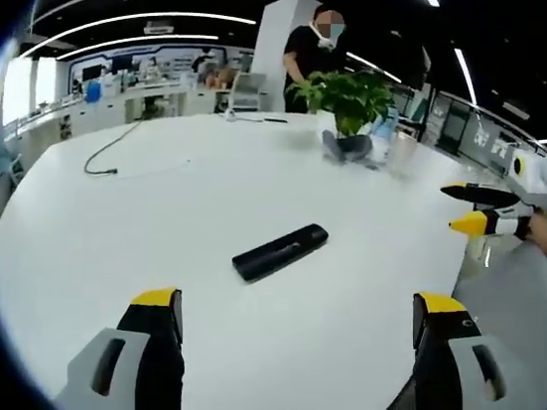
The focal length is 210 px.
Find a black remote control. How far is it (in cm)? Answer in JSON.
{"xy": [280, 251], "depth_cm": 27.1}
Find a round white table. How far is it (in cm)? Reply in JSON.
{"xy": [171, 221], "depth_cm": 28.7}
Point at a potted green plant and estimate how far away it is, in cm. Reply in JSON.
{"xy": [349, 102], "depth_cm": 63.8}
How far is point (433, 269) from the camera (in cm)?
29.1
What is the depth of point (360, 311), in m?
0.218
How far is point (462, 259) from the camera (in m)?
0.318
